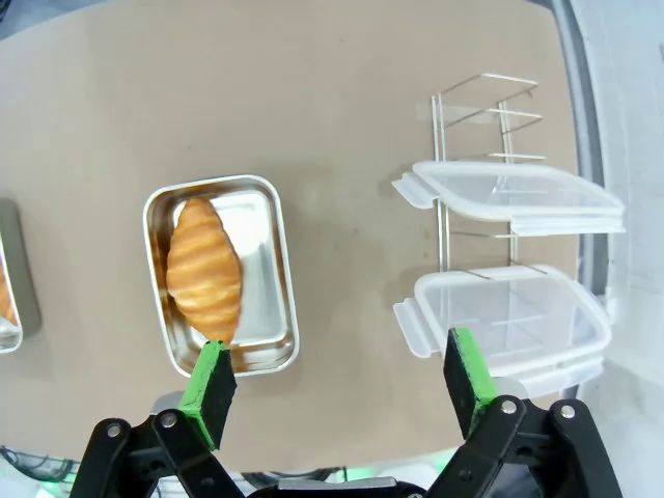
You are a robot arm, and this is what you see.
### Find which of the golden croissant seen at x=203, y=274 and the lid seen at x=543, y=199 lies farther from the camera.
The golden croissant

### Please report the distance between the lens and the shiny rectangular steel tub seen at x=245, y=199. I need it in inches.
14.8 inches

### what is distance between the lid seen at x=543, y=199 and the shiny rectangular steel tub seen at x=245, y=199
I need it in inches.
11.0 inches

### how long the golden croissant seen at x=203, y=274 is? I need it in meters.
0.127 meters

